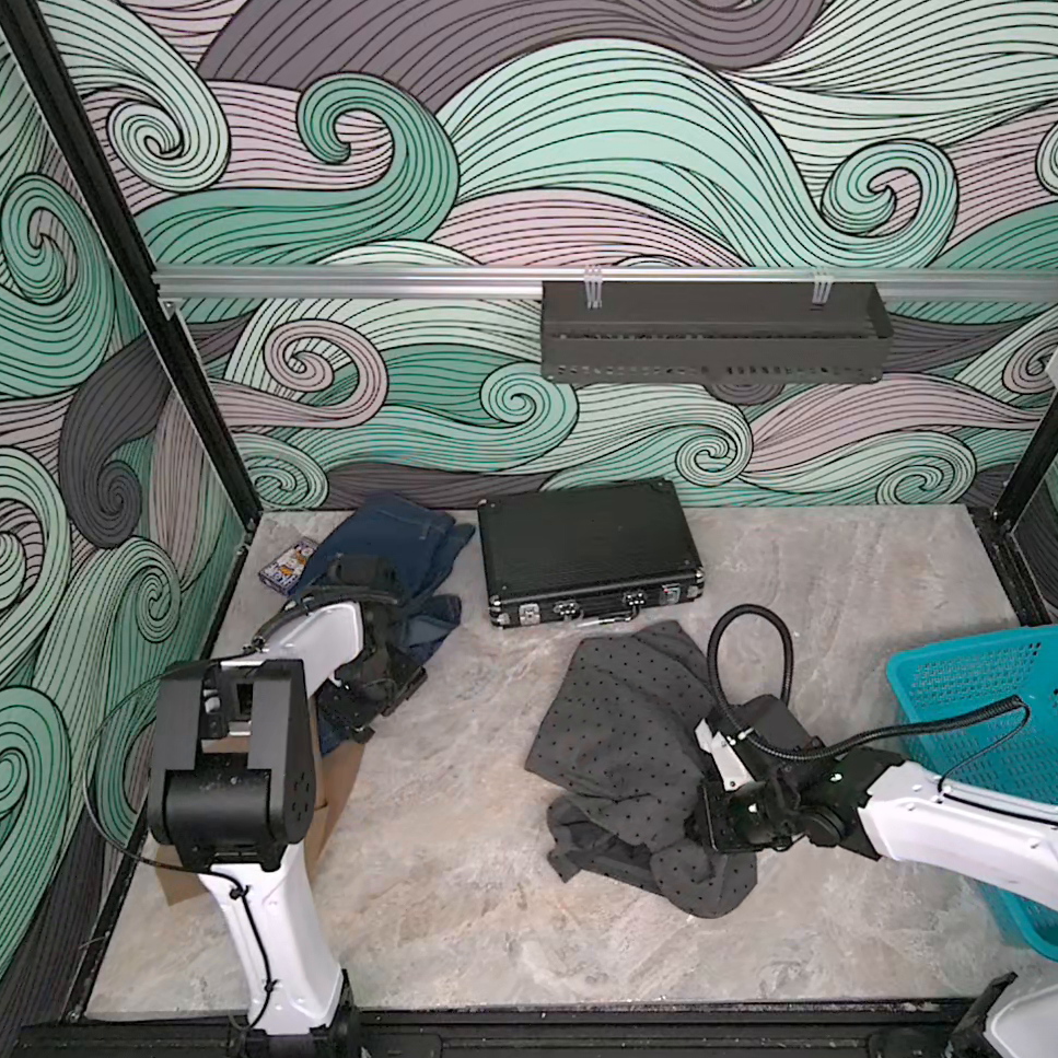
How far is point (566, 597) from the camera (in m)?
1.063
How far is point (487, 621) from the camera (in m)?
1.090
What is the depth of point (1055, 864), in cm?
48.0
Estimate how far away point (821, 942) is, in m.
0.833
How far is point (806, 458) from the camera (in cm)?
121.7
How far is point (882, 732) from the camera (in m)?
0.685
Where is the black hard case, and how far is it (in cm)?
(583, 549), 112.9 cm
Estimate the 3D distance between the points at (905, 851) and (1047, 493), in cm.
80.4
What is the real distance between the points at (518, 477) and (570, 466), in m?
0.082
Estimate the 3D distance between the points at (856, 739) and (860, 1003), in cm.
32.7
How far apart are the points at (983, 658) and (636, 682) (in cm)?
42.1
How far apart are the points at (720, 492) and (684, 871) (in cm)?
61.7
